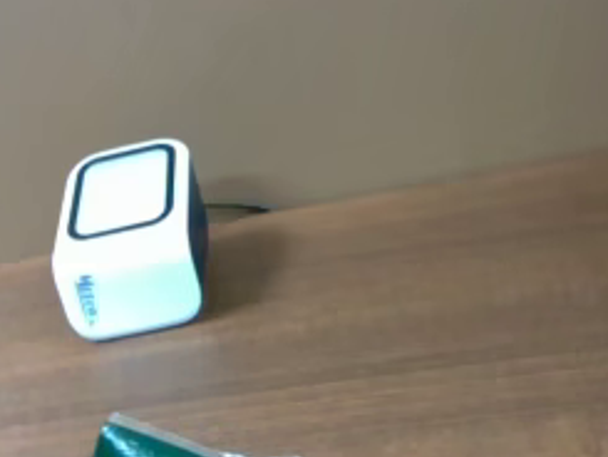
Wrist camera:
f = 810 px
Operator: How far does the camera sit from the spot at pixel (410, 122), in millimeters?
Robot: 604 mm
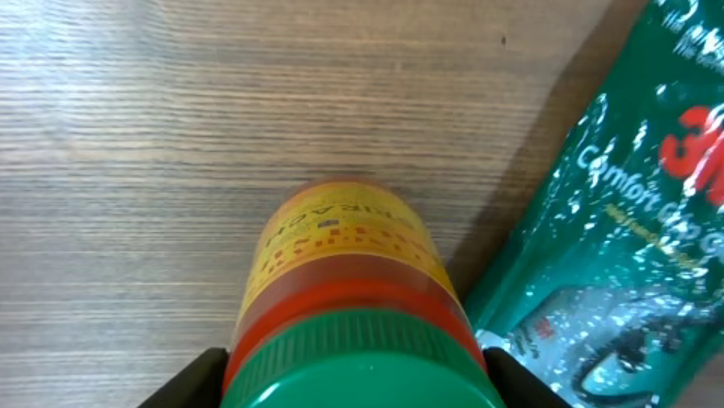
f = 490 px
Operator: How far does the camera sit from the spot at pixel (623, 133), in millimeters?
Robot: 204 mm
